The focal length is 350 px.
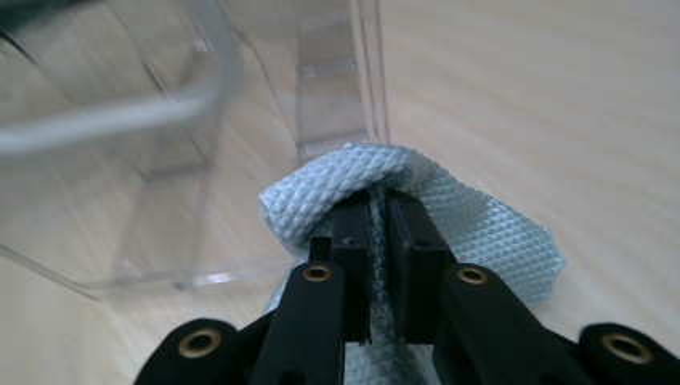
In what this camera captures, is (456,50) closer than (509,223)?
No

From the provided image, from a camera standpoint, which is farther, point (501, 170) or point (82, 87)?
point (82, 87)

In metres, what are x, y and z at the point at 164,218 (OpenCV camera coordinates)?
(-0.100, 0.015, 0.199)

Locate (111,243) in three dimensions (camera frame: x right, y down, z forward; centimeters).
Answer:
(-12.8, 2.8, 19.4)

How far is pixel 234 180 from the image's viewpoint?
209mm

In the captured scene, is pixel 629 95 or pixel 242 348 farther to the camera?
pixel 629 95

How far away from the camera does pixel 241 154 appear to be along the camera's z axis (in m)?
0.22

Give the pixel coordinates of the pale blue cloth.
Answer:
[448,217]

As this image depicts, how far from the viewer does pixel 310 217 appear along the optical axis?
0.09 metres

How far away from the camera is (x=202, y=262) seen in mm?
177

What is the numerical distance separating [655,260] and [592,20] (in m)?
0.20

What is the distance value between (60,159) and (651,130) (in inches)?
14.62

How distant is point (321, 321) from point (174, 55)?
33.7 cm

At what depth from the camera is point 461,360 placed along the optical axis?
0.207ft

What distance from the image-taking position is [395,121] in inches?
8.66

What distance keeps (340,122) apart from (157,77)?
18.2 centimetres

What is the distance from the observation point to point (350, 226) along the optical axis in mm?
81

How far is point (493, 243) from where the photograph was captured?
0.11 metres
